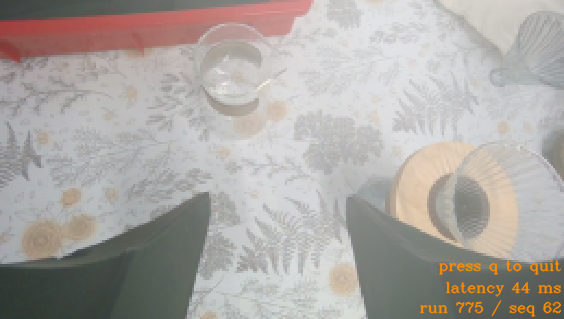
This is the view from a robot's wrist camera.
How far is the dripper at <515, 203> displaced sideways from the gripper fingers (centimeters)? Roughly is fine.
Right 21 cm
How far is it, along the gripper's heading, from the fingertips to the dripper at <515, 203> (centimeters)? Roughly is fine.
~6 cm
